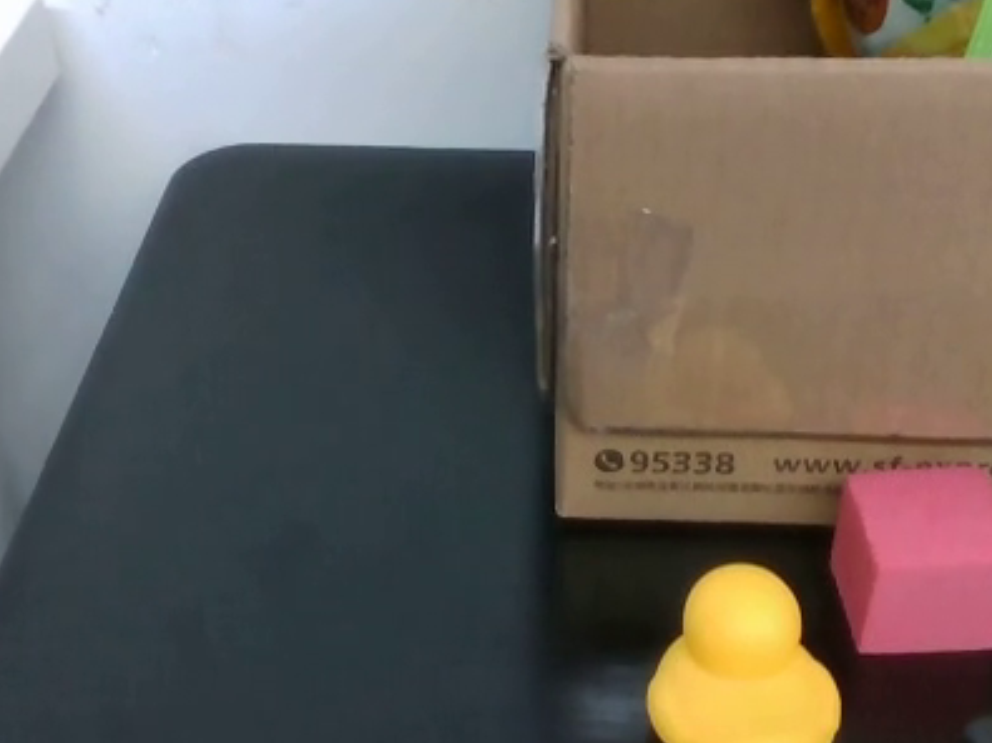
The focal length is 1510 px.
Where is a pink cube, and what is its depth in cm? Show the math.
Pixel: (927, 561)
Edges: (924, 471), (931, 651)
Size in pixels = sqrt((931 - 924)^2 + (651 - 471)^2) = 180 px
Physical size ≈ 4.9 cm
Depth = focal length * physical size / size in pixels = 1510 * 4.9 / 180 = 41.1 cm
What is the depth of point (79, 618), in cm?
41.8
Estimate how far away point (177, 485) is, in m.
0.460
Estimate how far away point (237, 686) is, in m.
0.398
